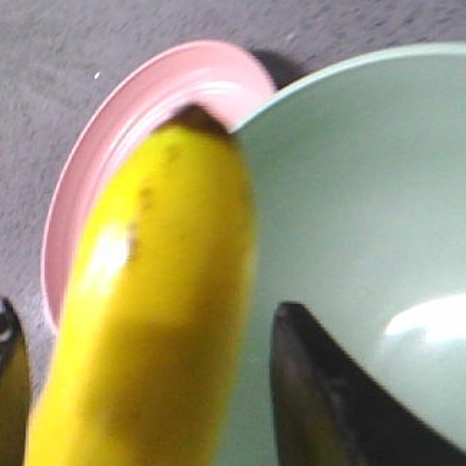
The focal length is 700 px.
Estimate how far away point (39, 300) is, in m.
0.481
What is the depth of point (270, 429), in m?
0.259
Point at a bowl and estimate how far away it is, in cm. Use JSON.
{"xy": [422, 171], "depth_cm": 22.9}
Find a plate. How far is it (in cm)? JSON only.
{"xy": [218, 75], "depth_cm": 40.0}
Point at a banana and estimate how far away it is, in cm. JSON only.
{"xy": [128, 415], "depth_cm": 10.7}
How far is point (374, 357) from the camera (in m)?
0.261
